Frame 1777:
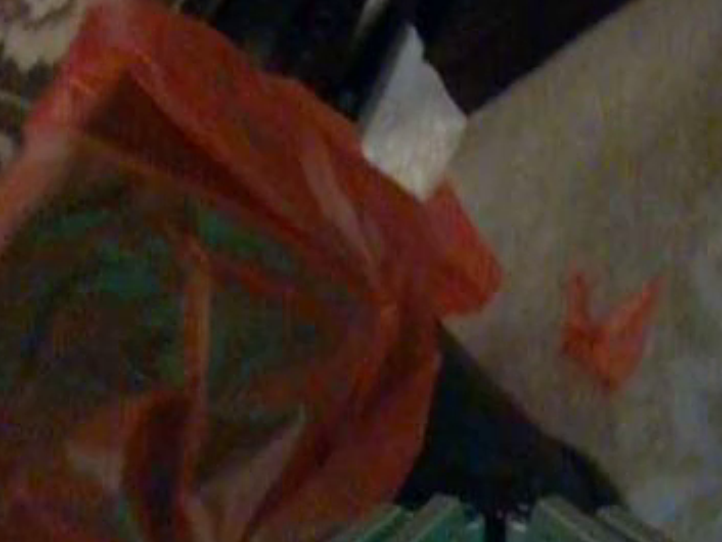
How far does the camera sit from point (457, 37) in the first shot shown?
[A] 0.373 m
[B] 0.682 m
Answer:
[B]
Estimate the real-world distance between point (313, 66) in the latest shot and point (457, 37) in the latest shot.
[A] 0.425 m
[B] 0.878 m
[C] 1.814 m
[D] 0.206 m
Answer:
[A]
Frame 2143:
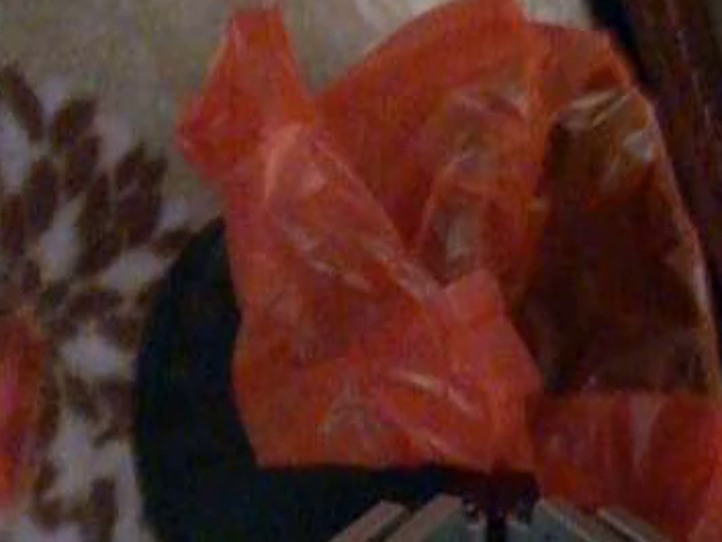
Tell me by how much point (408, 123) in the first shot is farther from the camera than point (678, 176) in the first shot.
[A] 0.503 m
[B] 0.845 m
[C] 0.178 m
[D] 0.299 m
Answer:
[A]
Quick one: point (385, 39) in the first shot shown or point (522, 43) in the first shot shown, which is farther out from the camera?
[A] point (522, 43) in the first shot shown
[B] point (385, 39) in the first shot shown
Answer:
[B]
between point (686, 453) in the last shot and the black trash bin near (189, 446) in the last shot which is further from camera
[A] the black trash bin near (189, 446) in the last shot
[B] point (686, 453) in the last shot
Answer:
[A]
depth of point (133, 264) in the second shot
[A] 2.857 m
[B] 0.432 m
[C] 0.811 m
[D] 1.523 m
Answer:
[B]
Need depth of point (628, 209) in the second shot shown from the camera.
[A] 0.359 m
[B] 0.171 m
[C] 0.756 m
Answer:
[A]
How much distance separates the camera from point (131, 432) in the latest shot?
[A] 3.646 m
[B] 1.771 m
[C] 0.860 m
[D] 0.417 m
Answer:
[D]
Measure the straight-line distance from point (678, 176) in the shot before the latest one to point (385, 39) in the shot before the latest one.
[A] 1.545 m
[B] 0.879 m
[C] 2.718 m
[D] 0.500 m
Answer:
[B]
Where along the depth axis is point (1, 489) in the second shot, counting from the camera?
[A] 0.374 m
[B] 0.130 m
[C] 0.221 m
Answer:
[A]
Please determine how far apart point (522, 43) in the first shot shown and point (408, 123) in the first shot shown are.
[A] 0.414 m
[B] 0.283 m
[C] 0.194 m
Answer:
[B]
